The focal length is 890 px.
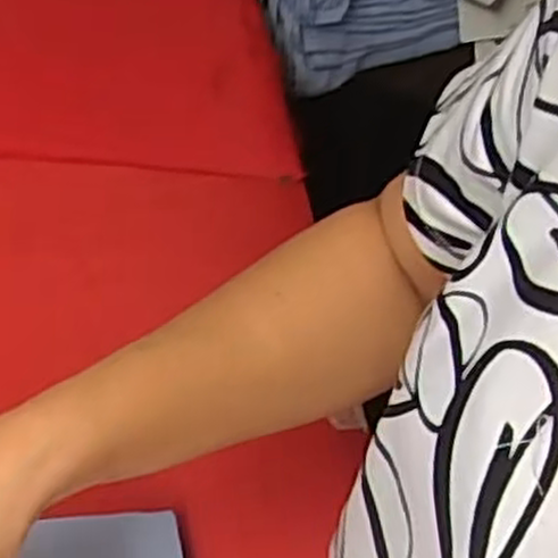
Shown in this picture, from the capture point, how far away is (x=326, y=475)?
46.5 cm

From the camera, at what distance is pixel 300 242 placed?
402mm

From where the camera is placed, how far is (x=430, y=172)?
0.352 metres

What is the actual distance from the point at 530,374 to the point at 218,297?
16.0 cm

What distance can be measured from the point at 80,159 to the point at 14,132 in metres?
0.048

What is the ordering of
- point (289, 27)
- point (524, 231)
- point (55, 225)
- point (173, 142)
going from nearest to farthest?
point (524, 231) → point (55, 225) → point (173, 142) → point (289, 27)

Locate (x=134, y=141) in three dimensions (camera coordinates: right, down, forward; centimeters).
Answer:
(-10.2, -9.6, 62.8)

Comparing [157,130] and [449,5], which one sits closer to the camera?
[157,130]

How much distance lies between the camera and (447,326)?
0.947 ft

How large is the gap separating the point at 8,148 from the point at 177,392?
0.331 metres

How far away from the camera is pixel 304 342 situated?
372 millimetres

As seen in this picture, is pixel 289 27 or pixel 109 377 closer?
pixel 109 377

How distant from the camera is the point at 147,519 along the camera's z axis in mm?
438

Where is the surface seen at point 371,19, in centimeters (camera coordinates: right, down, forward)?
(8.5, -24.0, 84.9)

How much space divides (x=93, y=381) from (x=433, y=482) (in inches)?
5.30

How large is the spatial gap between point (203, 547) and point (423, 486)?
19.1 cm

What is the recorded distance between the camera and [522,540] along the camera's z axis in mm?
253

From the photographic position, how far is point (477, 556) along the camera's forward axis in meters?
0.262

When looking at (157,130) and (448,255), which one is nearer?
(448,255)

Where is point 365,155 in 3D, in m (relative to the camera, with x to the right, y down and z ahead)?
(0.085, -0.121, 0.889)

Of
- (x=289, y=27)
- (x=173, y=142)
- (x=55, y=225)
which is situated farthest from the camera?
(x=289, y=27)

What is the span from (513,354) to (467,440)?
31 millimetres

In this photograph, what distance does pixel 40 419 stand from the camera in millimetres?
321
